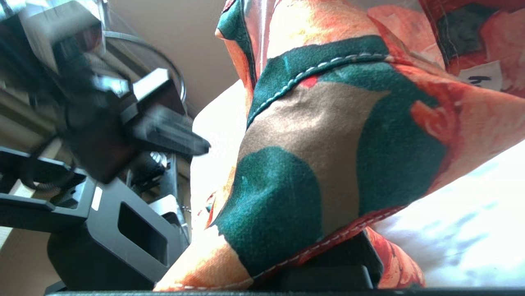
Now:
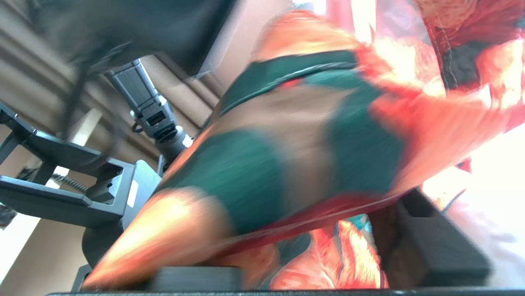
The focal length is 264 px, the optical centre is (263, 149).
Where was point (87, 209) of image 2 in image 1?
[51, 213]
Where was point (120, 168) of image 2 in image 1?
[84, 176]
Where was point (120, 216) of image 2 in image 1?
[85, 218]
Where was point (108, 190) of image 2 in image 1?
[72, 196]
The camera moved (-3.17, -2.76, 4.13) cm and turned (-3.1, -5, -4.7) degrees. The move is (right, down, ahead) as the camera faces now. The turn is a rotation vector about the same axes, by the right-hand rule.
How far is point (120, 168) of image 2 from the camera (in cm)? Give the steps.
Same point in image 1: (84, 176)
Lens distortion: small
Corrected for the turn = (84, 176) rotated by (3.1, 5, 4.7) degrees = (115, 148)
Parallax in y = 148 - 168 = -20 px
Pixels from centre = 148 - 149 = -1 px
Depth = (focal length × move down - pixels from centre × move ahead) / parallax = (264 × (-2.76) - (-1) × 4.13) / (-20) = (-728.64 - (-4.13)) / (-20) = -724.51 / (-20) = 36.2 cm
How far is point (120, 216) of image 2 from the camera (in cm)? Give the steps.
Same point in image 1: (85, 218)
Lens distortion: small
Corrected for the turn = (85, 218) rotated by (3.1, 5, 4.7) degrees = (114, 187)
Parallax in y = 187 - 216 = -29 px
Pixels from centre = 187 - 149 = 38 px
Depth = (focal length × move down - pixels from centre × move ahead) / parallax = (264 × (-2.76) - 38 × 4.13) / (-29) = (-728.64 - 156.94) / (-29) = -885.58 / (-29) = 30.5 cm
